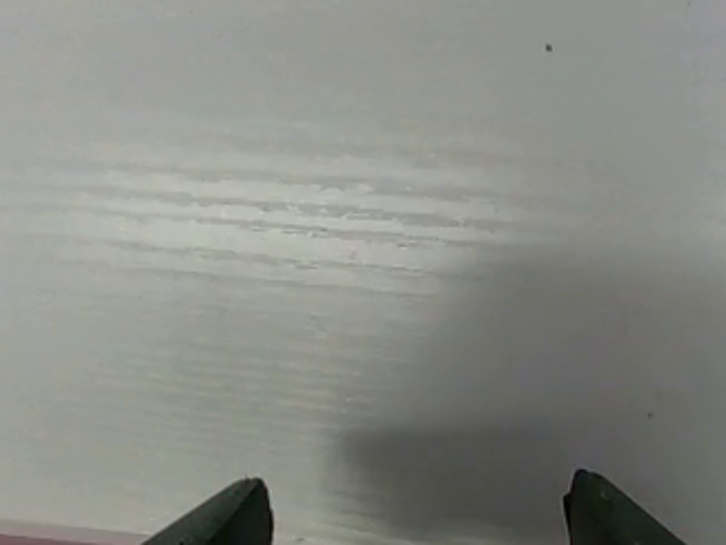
In this image, the depth of the spot at (702, 190) is roughly 143 mm.
In this image, the depth of the spot at (259, 221) is roughly 170 mm.
In this image, the depth of the spot at (27, 201) is roughly 187 mm.
In this image, the depth of the spot at (150, 501) is roughly 185 mm.
In this image, the depth of the spot at (299, 508) is roughly 173 mm.
In this image, the depth of the spot at (123, 390) is roughly 184 mm.
The scene depth at the spot at (232, 52) is 168 mm.
Going straight from the spot at (123, 390) to the spot at (702, 190) covers 119 mm.
